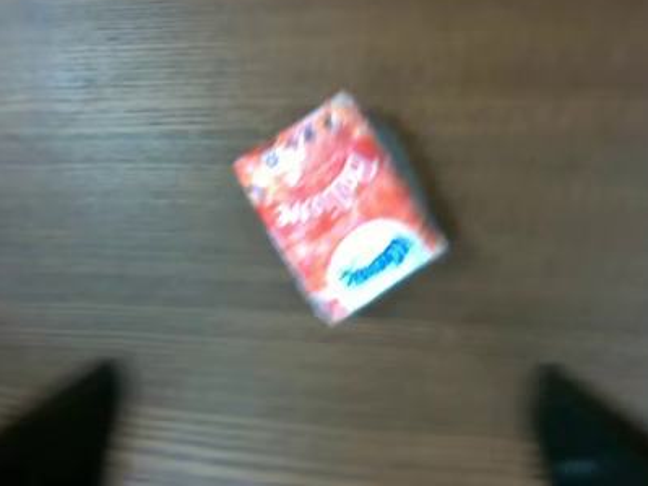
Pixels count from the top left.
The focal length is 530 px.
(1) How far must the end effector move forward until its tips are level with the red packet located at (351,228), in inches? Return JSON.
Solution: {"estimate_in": 4.0}
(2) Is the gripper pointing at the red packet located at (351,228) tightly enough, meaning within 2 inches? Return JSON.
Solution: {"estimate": true}
